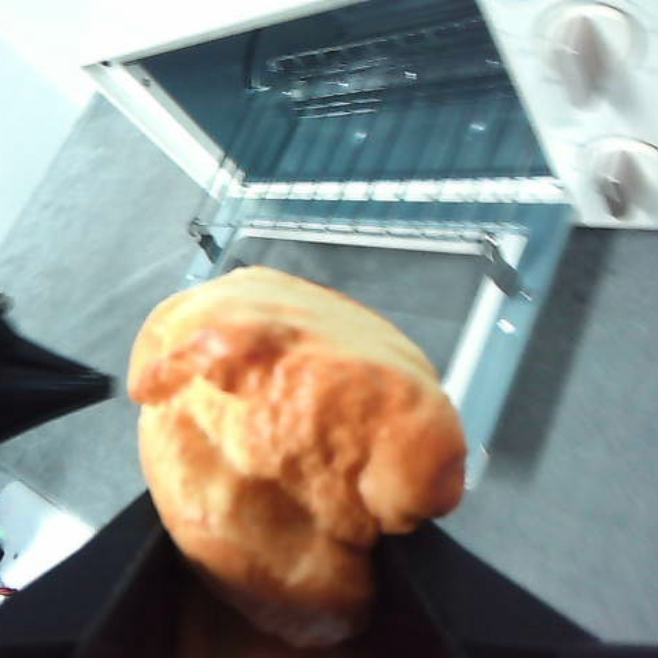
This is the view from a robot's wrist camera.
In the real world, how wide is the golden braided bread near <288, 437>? roughly 0.047m
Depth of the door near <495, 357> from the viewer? roughly 0.321m
